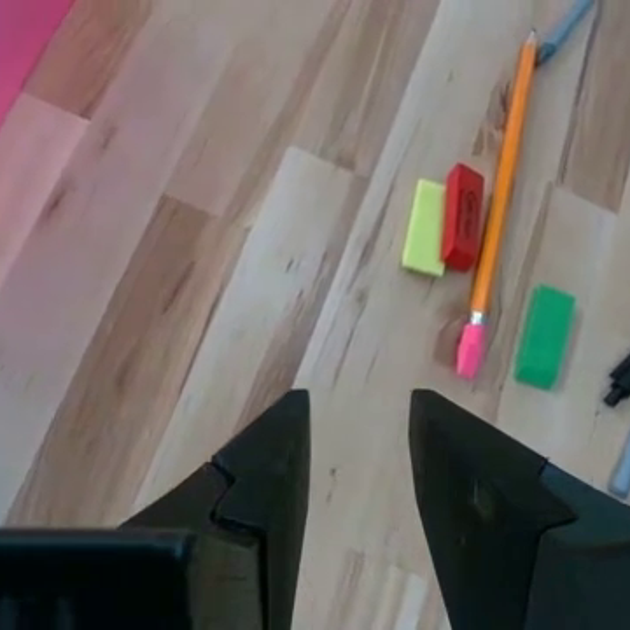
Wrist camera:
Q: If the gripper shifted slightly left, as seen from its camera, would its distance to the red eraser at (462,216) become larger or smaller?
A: Larger.
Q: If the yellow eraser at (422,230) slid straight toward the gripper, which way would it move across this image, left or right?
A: Left.
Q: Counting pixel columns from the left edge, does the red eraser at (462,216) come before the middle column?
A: No.
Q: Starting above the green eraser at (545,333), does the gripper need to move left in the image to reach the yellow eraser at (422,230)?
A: Yes.
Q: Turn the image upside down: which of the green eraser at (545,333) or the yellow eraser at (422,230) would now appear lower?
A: The yellow eraser.
